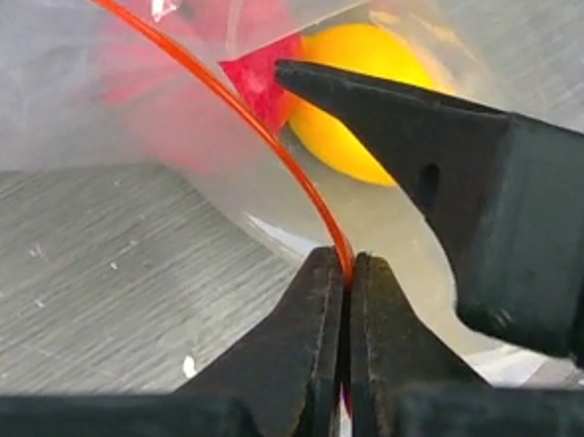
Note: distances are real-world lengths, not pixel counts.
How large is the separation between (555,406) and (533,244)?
0.045 meters

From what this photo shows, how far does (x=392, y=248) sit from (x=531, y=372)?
9.3cm

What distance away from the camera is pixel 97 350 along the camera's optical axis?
13.84 inches

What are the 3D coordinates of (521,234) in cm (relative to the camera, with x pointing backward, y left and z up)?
(-7.7, -2.3, -0.2)

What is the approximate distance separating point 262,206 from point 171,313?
0.207 ft

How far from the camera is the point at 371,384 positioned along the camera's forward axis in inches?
3.27

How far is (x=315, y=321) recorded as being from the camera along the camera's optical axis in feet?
0.344

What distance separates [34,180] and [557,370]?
0.265 metres

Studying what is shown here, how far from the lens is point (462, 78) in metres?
0.387

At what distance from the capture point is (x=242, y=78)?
0.312 metres

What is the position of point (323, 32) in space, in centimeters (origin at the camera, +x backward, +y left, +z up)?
(-32.6, -1.4, 7.9)

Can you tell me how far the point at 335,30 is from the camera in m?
0.326

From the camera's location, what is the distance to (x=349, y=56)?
0.315 metres

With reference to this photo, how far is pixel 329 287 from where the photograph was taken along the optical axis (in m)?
0.119

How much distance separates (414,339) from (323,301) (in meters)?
0.019

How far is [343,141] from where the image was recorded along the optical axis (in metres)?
0.328

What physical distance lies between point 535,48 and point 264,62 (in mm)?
169

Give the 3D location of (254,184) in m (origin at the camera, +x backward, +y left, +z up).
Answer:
(-0.361, 0.017, 0.016)
